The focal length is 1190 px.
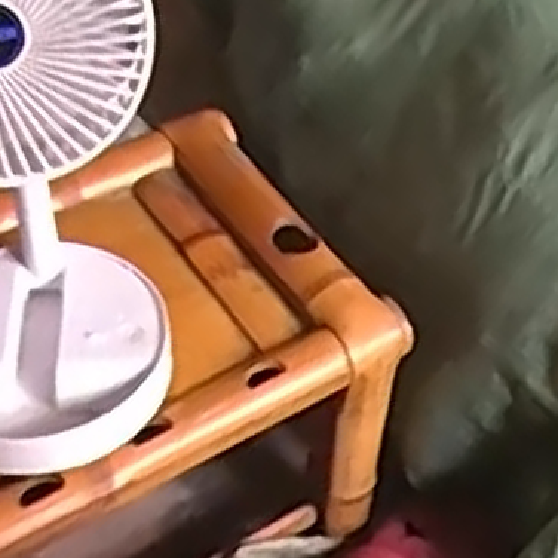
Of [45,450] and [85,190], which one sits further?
[85,190]

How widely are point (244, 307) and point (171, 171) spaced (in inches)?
5.66

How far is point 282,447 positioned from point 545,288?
33.0cm

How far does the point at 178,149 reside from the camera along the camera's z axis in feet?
2.922

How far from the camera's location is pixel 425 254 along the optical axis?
2.739 ft

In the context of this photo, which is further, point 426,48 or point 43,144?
point 426,48

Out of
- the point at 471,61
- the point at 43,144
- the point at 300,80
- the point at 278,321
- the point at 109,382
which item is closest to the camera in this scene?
the point at 43,144

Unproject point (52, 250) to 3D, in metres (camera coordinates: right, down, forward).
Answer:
(-0.146, -0.019, 0.760)

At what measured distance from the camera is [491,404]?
31.59 inches

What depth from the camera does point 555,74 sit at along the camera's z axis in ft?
2.752

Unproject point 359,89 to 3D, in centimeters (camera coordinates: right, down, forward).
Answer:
(6.6, -15.4, 96.3)

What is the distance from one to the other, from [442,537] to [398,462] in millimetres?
65

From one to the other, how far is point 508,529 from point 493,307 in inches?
7.42

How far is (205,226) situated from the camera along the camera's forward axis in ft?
2.768

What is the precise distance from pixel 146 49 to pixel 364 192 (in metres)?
0.336

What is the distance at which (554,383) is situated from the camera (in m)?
0.764

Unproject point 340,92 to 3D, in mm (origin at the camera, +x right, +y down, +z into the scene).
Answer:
(50, -152, 971)

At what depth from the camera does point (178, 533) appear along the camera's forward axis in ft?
3.205

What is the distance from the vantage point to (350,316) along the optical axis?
2.548ft

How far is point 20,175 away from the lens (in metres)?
0.631

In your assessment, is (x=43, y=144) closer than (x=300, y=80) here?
Yes

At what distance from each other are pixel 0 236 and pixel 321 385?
24.8 cm

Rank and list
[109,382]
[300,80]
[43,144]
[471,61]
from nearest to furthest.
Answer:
[43,144], [109,382], [471,61], [300,80]
